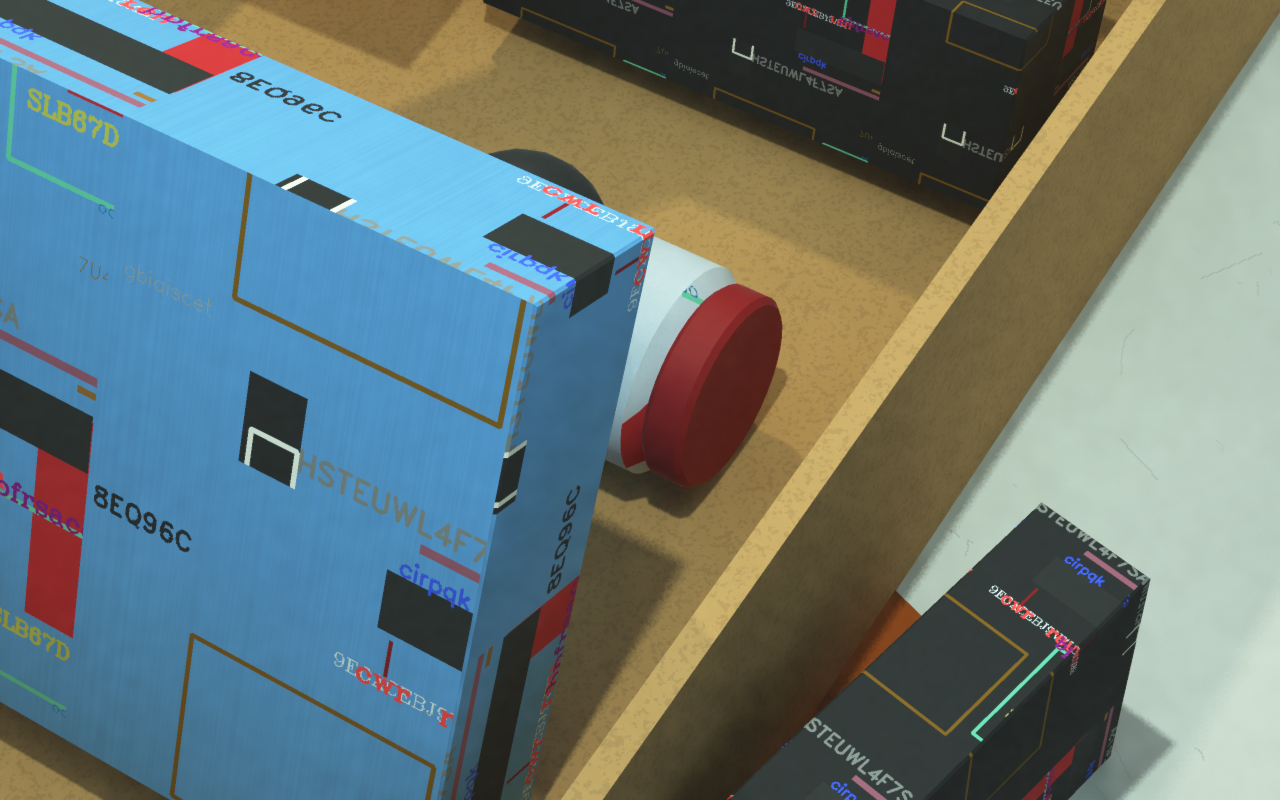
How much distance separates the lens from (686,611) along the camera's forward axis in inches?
31.78

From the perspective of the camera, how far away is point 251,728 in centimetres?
71.4

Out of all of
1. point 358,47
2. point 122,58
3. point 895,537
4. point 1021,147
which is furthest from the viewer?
point 358,47

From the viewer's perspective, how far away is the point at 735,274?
0.89 meters

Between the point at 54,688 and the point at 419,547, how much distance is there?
157 millimetres

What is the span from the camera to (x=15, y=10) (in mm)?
694

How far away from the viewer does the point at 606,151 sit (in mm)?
933

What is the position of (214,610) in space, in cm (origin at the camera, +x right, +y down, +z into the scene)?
(-11.8, 5.8, 70.4)

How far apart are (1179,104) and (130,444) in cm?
39.5

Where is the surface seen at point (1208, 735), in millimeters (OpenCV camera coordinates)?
(174, 103, 777)

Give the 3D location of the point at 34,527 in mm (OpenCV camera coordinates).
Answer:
(-174, 37, 729)

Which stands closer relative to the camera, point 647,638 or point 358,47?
point 647,638

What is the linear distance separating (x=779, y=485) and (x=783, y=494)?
0.15 meters

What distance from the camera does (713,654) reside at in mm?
666

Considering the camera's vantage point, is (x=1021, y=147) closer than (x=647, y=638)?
No

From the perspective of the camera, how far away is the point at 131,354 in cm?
68.3

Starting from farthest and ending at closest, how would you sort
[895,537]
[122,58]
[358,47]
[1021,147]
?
1. [358,47]
2. [1021,147]
3. [895,537]
4. [122,58]

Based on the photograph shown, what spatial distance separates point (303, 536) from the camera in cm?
67.6

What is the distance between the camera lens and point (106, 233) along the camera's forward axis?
67.1cm

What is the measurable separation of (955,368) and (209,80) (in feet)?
0.78

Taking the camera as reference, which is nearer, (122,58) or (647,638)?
(122,58)

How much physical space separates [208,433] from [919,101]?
309 millimetres

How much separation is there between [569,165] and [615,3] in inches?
6.69
